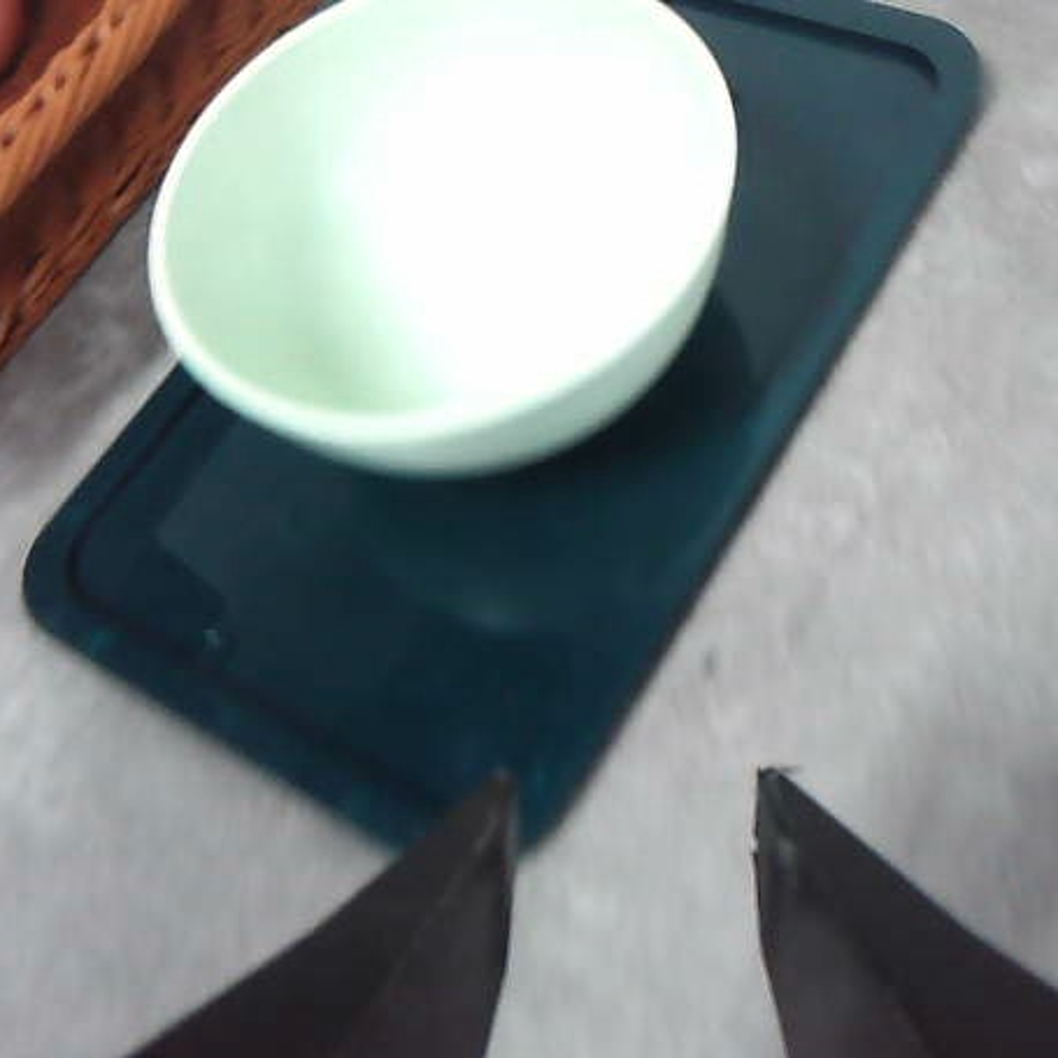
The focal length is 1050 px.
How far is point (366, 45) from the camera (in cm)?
26.5
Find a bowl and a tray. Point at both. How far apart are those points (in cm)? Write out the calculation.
Bowl: at (438, 226), depth: about 28.6 cm
Tray: at (396, 640), depth: about 25.4 cm
Difference in the image plane: about 11.0 cm
Depth difference = 28.6 - 25.4 = 3.2 cm
Straight-line distance = sqrt(difference in the image plane^2 + depth difference^2) = sqrt(11.0^2 + 3.2^2) = 11.5 cm
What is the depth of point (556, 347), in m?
0.275
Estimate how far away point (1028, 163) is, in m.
0.282
